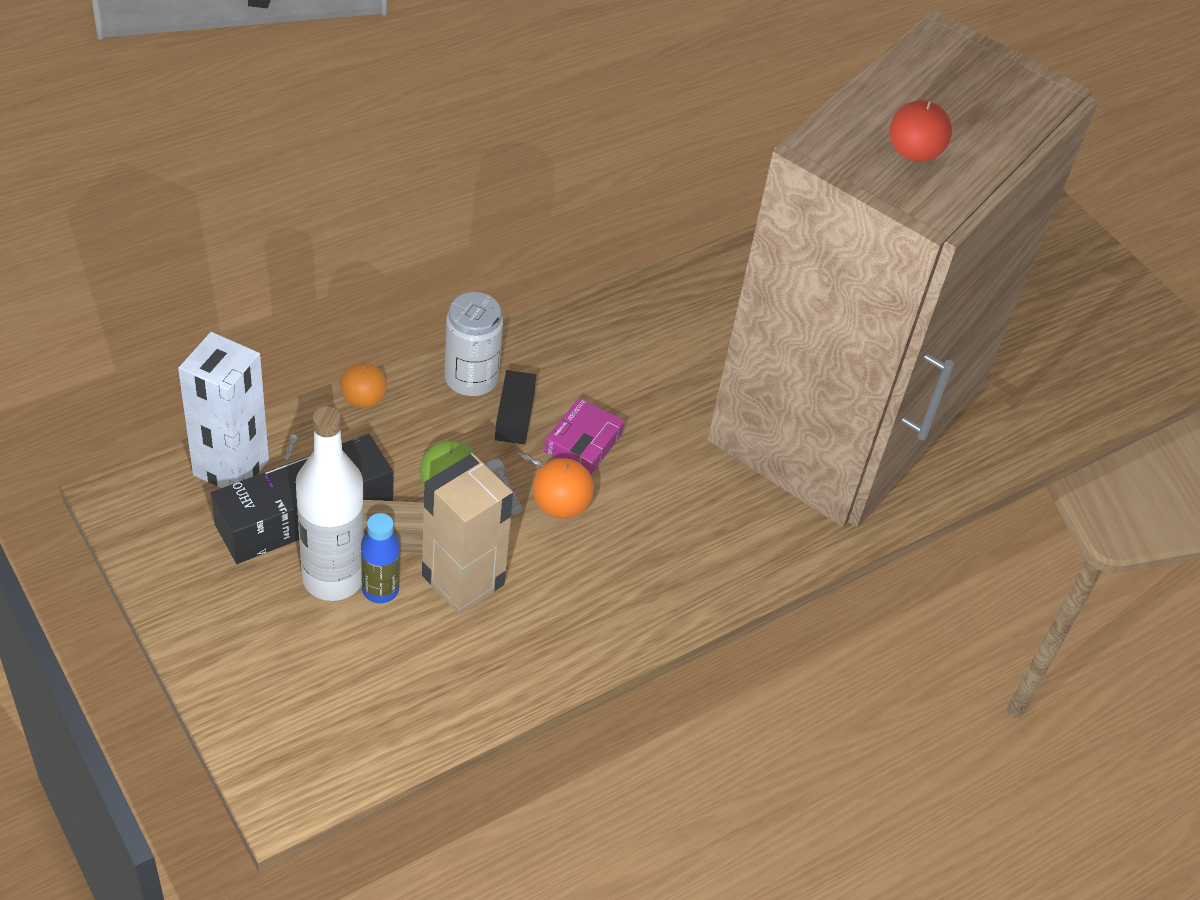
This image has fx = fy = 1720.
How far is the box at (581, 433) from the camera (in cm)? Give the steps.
Real size: about 7.8 cm
Opposite edges: (562, 419), (607, 453)
Size in pixels = sqrt((607 - 562)^2 + (453 - 419)^2) = 56 px
Distance = focal length * real size / size in pixels = 1720 * 7.8 / 56 = 239.6 cm
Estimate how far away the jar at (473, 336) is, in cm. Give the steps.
Real size: about 14.3 cm
Opposite edges: (471, 395), (475, 292)
Size in pixels = sqrt((475 - 471)^2 + (395 - 292)^2) = 103 px
Distance = focal length * real size / size in pixels = 1720 * 14.3 / 103 = 238.8 cm
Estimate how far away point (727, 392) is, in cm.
222.2
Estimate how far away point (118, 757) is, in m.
2.666
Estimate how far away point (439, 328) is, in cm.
330.1
